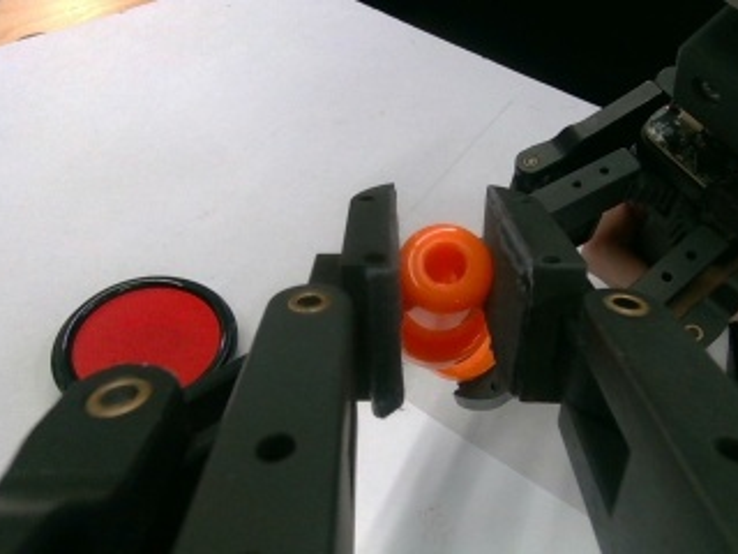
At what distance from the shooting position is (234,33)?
423 millimetres

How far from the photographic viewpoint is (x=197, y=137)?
0.322 m

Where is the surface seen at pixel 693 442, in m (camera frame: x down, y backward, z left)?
(0.017, -0.049, -0.034)

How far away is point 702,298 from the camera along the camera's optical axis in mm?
132

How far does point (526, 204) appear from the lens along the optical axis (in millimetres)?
100

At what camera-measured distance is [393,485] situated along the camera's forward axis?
0.194 meters

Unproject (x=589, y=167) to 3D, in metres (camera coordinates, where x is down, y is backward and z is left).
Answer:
(-0.035, -0.152, -0.069)

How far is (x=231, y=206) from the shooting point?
0.284 m

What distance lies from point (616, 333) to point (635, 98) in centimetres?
12.0

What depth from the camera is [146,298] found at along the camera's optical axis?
0.220 m

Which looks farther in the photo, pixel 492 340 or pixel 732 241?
pixel 732 241

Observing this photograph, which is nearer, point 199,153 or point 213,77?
point 199,153

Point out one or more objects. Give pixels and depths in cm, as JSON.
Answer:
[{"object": "orange stamp", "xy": [446, 271], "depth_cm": 10.3}]

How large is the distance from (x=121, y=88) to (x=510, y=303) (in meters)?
0.345

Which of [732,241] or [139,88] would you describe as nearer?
[732,241]

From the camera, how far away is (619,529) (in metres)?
0.063

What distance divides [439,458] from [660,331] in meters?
0.153

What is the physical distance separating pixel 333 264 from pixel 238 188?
0.219m
